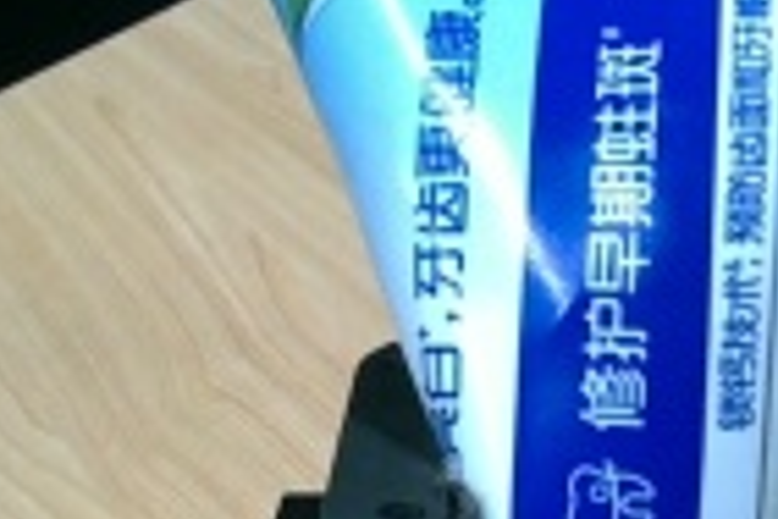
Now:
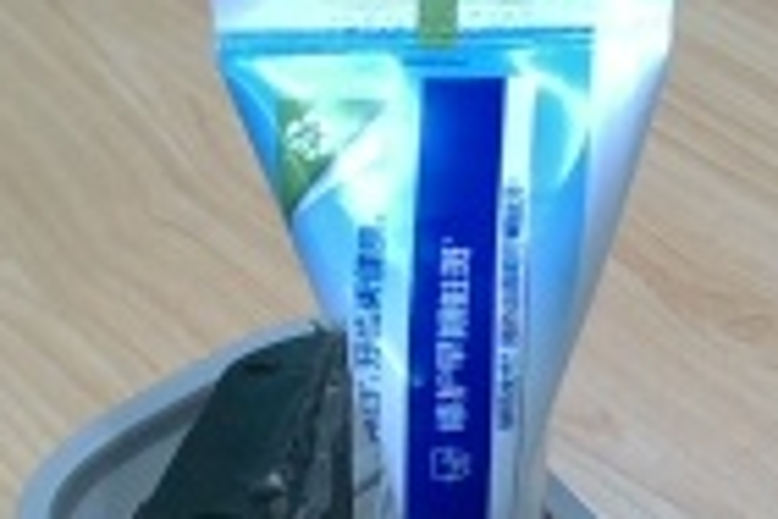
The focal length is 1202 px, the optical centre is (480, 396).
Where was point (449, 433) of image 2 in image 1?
moved
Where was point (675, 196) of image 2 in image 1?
out of view
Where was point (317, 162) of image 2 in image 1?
moved
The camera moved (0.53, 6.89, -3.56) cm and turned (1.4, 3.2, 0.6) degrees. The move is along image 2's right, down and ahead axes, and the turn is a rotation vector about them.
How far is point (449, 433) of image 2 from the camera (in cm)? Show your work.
Match in image 1: it moved, so can't triangulate
Estimated depth ≈ 15.0 cm
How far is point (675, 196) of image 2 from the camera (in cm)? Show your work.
Match in image 1: out of view, so can't triangulate
Estimated depth ≈ 40.8 cm
